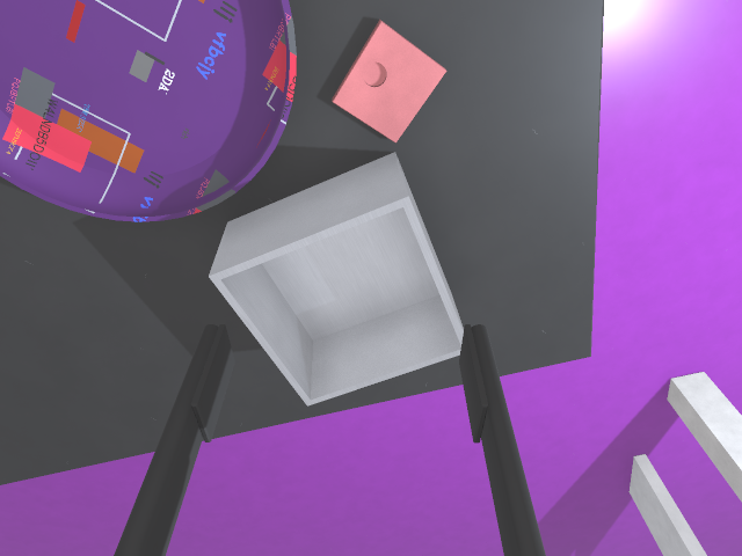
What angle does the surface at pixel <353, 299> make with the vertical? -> about 90 degrees
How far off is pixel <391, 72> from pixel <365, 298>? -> about 21 centimeters
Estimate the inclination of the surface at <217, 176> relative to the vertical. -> about 57 degrees
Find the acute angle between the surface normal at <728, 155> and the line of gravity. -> about 0 degrees
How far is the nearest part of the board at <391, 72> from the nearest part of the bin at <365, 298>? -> about 1 centimeter
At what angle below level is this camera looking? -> about 54 degrees
